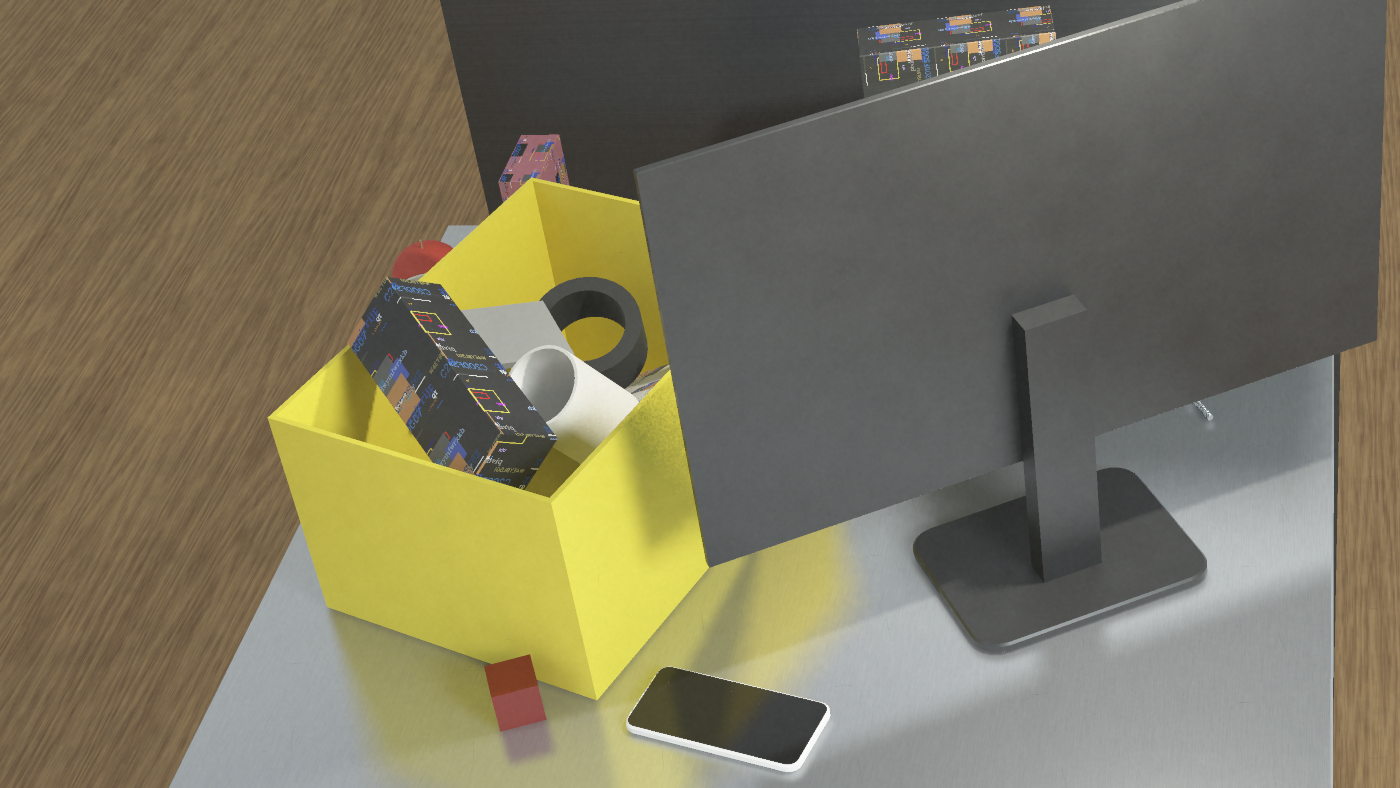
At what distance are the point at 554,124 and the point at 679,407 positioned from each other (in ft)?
3.14

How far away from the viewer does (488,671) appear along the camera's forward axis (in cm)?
207.1

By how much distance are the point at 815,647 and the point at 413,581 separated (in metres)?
0.35

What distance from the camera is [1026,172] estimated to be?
189.4 cm

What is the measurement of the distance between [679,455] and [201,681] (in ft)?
5.56

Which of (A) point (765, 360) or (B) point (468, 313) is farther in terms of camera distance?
(B) point (468, 313)

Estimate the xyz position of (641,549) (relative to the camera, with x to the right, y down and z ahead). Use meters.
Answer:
(-0.050, 0.133, 2.087)

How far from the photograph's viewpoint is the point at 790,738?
2003mm

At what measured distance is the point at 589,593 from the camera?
203.1cm

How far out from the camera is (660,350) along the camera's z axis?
2390 millimetres

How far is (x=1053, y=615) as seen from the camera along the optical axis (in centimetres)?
207.2

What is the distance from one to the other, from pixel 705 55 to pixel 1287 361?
2.797 ft

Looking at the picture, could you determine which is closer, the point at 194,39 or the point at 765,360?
the point at 765,360

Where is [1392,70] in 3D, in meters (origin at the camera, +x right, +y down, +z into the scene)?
(1.266, -0.591, 4.468)

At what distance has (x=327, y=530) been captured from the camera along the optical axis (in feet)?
7.06

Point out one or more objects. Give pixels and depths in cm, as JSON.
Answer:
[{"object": "monitor", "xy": [1020, 290], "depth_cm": 195.5}, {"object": "cube", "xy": [515, 692], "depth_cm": 204.8}]

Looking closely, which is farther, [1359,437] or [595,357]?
[1359,437]

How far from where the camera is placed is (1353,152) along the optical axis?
1.99m
